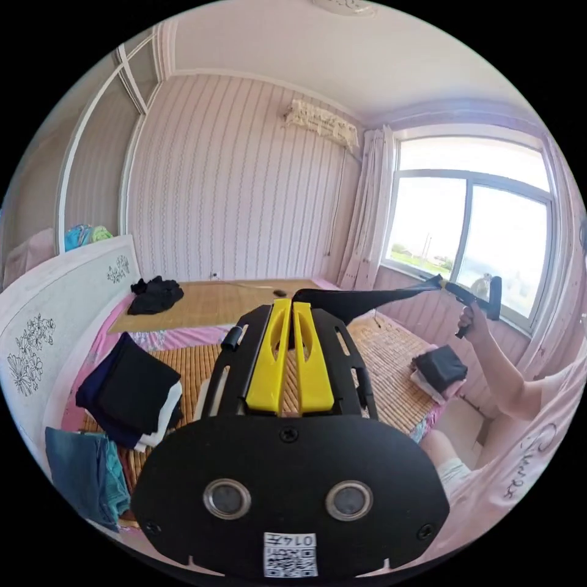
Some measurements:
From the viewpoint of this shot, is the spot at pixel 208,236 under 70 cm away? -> no
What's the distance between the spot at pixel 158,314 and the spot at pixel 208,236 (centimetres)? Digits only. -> 96
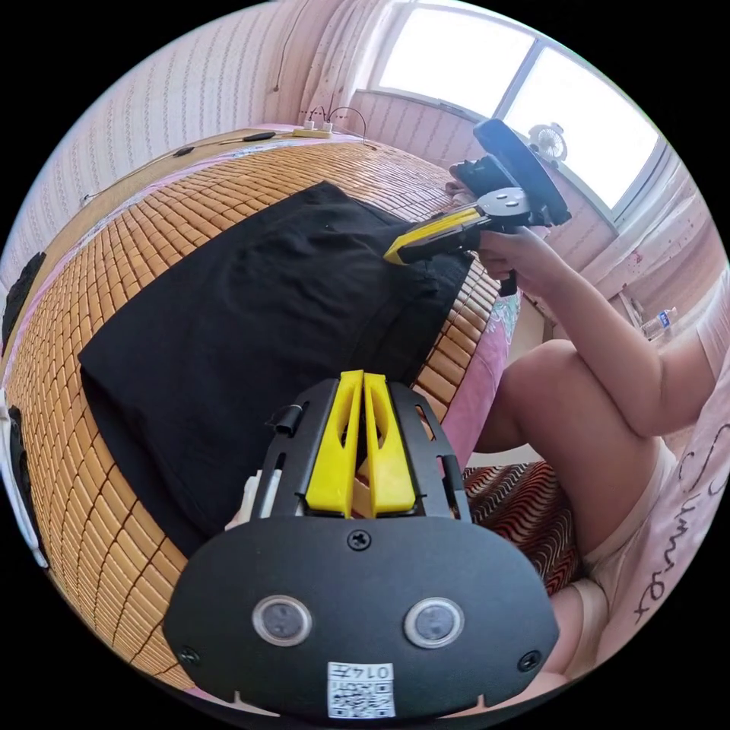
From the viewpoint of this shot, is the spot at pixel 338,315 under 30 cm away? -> yes
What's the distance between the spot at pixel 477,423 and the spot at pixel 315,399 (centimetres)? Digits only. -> 18
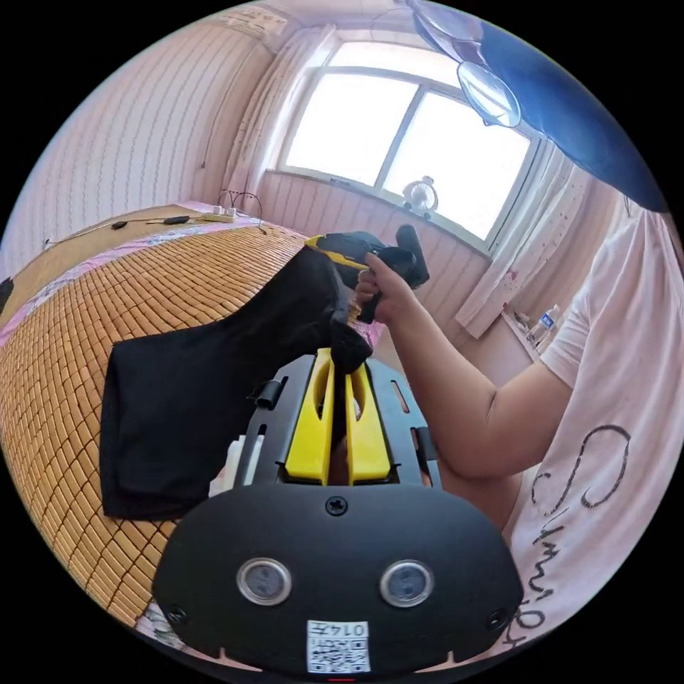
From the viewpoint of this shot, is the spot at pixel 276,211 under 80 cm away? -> no
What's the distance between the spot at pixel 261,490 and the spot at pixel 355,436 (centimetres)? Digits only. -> 4
